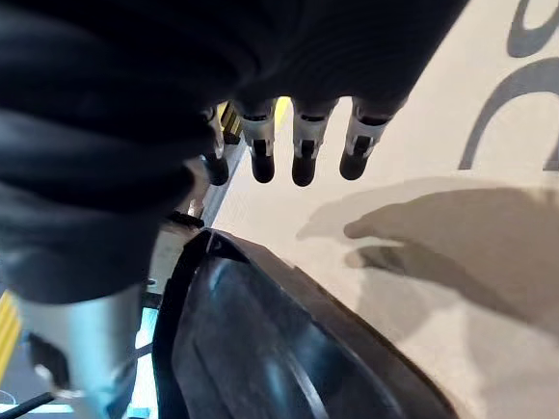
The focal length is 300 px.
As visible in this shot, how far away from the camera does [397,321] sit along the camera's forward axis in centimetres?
21.5

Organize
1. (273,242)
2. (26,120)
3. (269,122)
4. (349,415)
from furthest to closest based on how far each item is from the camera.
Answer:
(273,242), (349,415), (269,122), (26,120)

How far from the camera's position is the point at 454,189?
0.708 feet

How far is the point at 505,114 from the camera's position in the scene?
0.206 meters

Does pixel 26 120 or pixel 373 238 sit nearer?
pixel 26 120

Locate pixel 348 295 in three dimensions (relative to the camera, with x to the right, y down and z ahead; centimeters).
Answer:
(5.7, 7.2, 25.3)

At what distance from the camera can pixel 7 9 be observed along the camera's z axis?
0.126 feet

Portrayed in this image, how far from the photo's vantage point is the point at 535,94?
0.196 meters

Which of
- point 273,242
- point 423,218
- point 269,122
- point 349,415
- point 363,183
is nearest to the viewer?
point 269,122

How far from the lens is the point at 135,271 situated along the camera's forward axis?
6.6 centimetres

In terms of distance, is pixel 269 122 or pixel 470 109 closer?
pixel 269 122

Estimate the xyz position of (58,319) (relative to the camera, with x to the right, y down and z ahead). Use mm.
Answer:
(-48, 24, 63)

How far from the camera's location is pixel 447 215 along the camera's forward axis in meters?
0.213

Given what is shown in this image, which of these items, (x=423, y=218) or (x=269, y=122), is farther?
(x=423, y=218)

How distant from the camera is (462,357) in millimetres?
178

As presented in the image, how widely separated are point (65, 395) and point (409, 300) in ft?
0.663

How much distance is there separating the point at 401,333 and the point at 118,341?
0.191 metres

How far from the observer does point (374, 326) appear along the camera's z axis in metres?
0.226

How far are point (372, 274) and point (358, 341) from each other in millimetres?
78

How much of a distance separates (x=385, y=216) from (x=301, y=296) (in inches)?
4.01

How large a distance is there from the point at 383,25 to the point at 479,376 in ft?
0.614

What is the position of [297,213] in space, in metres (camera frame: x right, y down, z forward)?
(0.020, 0.005, 0.350)

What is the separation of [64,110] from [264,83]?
55 mm
